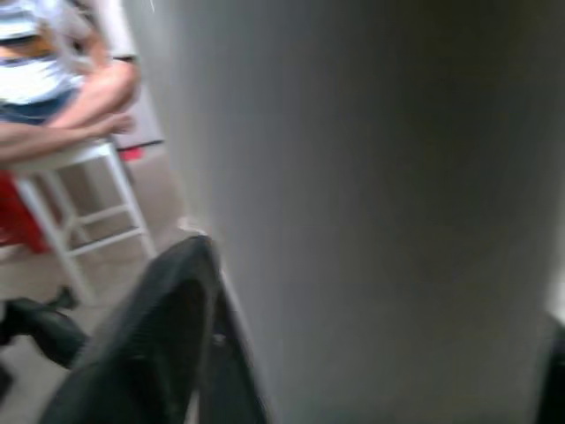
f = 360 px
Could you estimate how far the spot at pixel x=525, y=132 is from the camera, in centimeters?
4.7 cm
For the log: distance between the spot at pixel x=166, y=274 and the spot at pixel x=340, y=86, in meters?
0.047 m
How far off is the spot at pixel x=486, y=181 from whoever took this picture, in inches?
1.9 in
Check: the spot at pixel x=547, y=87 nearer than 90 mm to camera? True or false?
True
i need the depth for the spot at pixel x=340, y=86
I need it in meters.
0.043 m
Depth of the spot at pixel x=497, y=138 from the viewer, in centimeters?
4.7 cm
